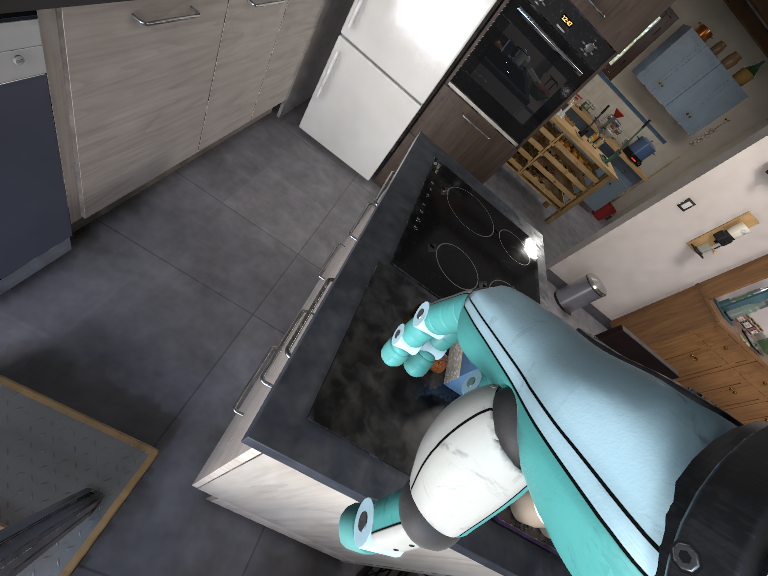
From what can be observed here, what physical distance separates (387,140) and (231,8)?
1.187m

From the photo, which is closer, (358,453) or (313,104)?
(358,453)

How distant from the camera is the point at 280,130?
7.445 feet

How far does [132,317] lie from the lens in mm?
1247

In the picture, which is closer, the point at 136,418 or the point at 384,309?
the point at 384,309

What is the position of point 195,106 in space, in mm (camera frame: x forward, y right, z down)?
(1344, -753, -725)

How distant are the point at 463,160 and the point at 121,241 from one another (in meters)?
1.905

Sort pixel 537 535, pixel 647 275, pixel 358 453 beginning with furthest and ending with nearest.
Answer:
1. pixel 647 275
2. pixel 537 535
3. pixel 358 453

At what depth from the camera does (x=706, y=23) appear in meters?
4.131

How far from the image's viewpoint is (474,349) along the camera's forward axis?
0.117 m

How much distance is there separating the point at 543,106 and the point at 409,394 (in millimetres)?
1976

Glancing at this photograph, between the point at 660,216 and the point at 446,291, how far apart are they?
2854 millimetres

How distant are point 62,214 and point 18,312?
1.139 ft

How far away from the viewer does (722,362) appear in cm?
293.9

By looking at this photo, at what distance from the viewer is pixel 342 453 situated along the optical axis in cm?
50.2

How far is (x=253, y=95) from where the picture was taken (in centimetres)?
174.2

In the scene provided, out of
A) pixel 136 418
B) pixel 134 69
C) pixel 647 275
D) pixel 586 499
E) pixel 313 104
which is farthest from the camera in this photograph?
pixel 647 275

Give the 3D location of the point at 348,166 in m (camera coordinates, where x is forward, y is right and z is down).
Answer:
(2.493, -0.263, -0.900)

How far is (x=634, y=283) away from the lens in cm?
317.1

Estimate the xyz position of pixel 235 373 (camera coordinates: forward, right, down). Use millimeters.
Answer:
(1345, -593, 342)

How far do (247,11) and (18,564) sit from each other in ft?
5.316

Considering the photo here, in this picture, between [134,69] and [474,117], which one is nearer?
[134,69]

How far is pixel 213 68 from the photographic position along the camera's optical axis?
129.4cm
